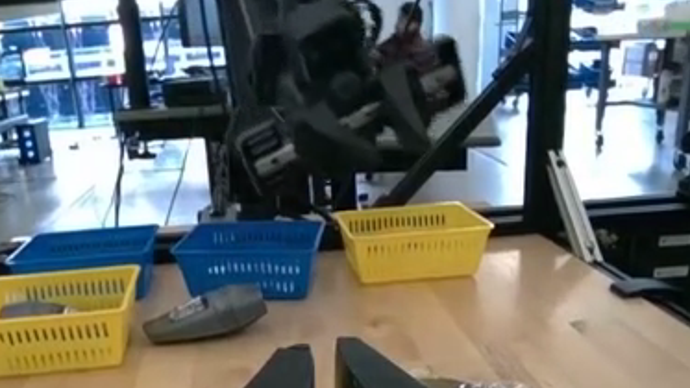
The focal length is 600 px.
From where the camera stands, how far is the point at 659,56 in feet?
12.028

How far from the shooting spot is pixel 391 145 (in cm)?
42.7

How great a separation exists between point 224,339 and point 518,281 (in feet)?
1.020

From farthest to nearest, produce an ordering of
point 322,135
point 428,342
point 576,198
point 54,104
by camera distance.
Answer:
point 54,104 → point 576,198 → point 428,342 → point 322,135

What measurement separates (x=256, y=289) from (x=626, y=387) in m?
0.307

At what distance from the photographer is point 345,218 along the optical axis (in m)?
0.717

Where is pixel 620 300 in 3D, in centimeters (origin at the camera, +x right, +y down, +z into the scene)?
(25.5, 10.1, 59.1)

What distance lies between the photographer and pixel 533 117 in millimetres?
776

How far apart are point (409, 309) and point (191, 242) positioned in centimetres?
25.0

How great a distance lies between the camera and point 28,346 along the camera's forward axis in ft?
1.490

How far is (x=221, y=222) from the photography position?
27.62 inches

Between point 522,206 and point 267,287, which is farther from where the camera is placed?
point 522,206

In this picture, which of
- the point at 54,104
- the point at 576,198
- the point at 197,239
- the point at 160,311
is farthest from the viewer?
the point at 54,104

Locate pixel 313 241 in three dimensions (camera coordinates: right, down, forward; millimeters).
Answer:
(-37, 53, 671)

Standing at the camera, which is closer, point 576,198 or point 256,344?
point 256,344

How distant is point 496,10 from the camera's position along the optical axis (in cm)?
394.5

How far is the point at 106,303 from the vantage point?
0.542m

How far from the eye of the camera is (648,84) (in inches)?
146.80

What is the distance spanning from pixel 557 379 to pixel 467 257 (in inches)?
8.25

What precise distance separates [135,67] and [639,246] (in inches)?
33.84

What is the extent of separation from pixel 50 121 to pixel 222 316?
13.870 feet

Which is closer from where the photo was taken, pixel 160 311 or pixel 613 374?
pixel 613 374

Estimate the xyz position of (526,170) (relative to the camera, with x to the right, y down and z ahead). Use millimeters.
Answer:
(222, -26, 792)
